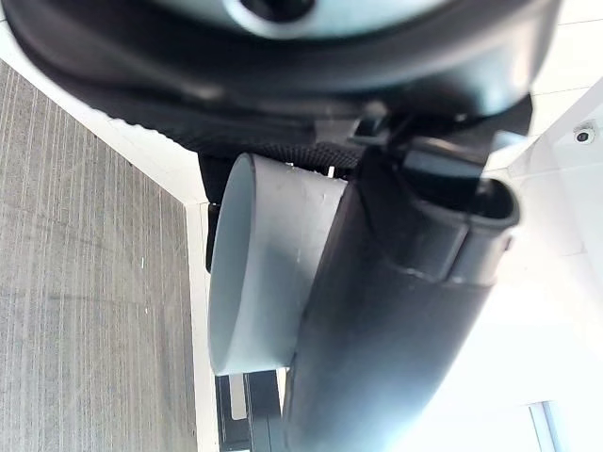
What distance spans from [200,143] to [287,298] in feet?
0.176

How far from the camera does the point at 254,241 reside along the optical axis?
0.260 ft

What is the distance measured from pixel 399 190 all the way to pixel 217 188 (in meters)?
0.116

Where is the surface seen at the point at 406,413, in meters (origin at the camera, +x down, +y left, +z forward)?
(0.043, -0.023, 0.069)

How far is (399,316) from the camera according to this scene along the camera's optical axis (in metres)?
0.061

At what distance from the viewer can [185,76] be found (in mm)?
44

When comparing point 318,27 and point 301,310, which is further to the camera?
point 301,310

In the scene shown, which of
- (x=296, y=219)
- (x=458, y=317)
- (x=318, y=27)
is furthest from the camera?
(x=296, y=219)

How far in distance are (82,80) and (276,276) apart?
5.8cm

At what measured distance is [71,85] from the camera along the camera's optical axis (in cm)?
4.9

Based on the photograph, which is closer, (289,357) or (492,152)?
(492,152)

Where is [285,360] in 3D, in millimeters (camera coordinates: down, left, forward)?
(35, 8, 82)

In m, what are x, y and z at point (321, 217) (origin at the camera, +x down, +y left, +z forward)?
(-0.007, -0.002, 0.087)

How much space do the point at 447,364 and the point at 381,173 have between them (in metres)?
0.049

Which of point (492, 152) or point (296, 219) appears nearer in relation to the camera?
point (492, 152)

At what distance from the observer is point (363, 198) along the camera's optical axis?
0.181 ft

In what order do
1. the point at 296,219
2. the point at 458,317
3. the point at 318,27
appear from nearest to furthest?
1. the point at 318,27
2. the point at 458,317
3. the point at 296,219

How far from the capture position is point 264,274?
3.20 inches

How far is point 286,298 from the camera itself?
8.2 cm

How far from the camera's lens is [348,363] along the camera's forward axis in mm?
62

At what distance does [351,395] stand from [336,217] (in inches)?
1.61

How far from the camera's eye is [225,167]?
123 mm

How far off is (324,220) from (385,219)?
35mm
